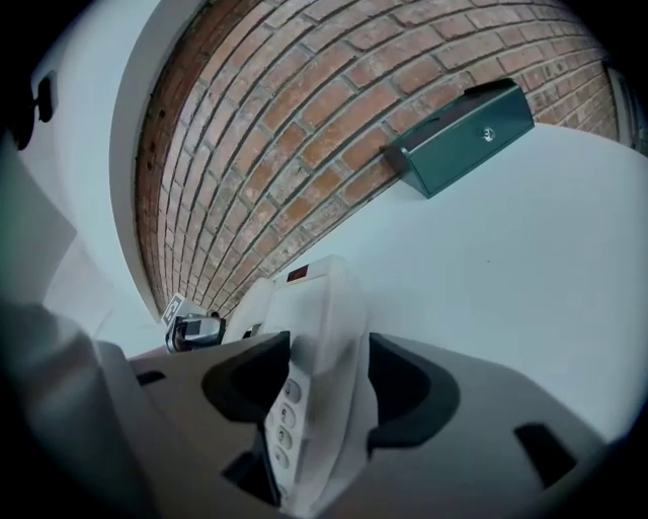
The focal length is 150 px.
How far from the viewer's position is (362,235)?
26.0cm

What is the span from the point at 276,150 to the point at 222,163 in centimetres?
15.5

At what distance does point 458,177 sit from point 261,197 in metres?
0.39

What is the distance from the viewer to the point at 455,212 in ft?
0.46

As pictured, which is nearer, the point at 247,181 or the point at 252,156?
the point at 252,156

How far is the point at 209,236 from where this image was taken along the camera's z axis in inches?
17.97

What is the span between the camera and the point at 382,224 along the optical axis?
9.26 inches

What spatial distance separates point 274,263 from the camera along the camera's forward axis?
0.49m

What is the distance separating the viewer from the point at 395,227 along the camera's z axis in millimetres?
207

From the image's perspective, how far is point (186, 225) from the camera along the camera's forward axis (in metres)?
0.44

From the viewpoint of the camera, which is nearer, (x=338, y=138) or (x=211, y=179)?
(x=338, y=138)

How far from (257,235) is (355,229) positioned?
294mm

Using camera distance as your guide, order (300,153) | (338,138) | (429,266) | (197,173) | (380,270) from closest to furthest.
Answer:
1. (429,266)
2. (380,270)
3. (338,138)
4. (300,153)
5. (197,173)

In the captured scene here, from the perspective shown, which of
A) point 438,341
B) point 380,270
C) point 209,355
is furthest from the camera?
point 380,270

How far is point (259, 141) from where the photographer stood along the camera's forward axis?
270 mm

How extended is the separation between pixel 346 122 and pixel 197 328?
0.41 m

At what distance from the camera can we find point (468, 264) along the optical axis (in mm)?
104

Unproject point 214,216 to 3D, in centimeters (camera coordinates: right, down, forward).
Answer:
(-34.3, -13.3, 40.3)

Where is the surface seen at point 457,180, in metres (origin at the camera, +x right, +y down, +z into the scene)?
(0.170, -0.102, 0.149)

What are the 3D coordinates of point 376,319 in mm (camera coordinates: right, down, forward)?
(53, 63, 149)

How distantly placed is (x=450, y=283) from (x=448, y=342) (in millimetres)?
49

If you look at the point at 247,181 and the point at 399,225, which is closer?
the point at 399,225

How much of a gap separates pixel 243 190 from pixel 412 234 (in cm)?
38.9
